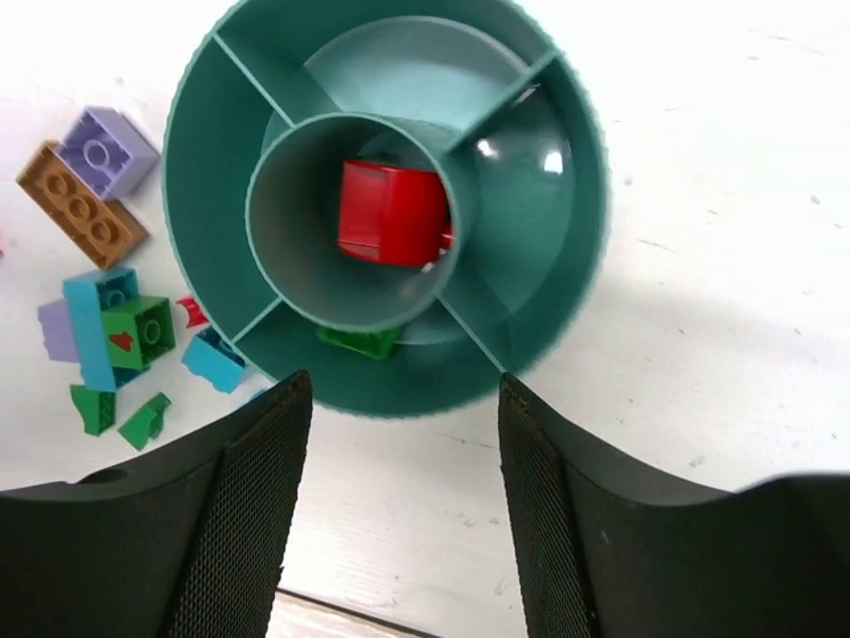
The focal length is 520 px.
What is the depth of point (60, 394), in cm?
33.6
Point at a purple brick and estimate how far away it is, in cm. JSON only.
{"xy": [108, 153], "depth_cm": 25.4}
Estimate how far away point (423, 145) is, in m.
0.135
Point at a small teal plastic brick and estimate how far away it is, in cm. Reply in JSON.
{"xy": [210, 359], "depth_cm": 27.3}
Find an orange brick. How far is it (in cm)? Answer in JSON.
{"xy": [104, 229], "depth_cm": 28.5}
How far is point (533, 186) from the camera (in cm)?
22.6
